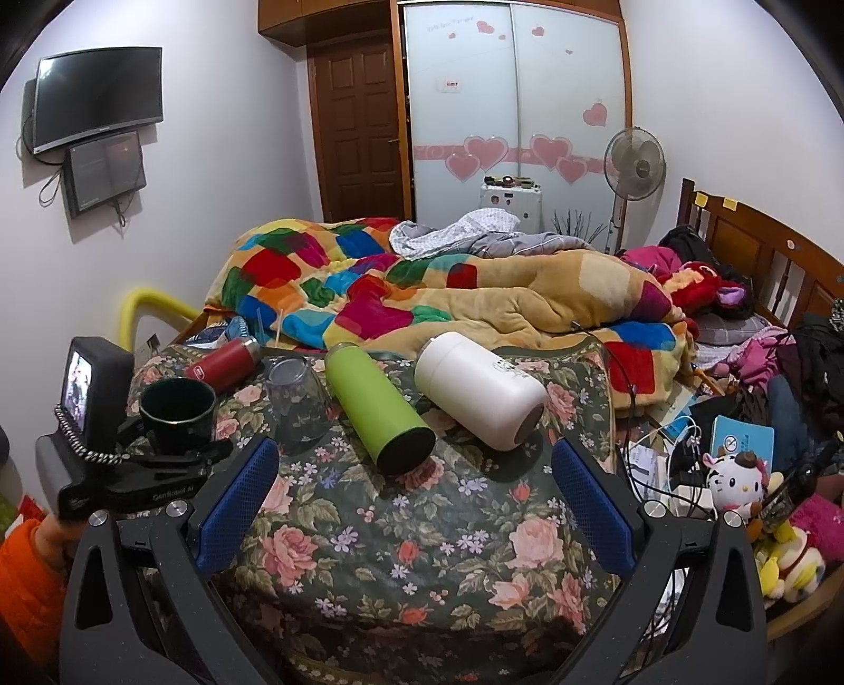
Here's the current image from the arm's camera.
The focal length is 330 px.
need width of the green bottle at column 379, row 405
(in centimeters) 6.1 cm
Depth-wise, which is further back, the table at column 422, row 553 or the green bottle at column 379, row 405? the green bottle
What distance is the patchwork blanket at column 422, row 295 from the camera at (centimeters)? 77.6 cm
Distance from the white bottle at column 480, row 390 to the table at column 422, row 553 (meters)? 0.160 m
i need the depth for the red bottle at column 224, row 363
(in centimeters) 41.5 cm
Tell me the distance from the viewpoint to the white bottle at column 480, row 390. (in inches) 11.9 in
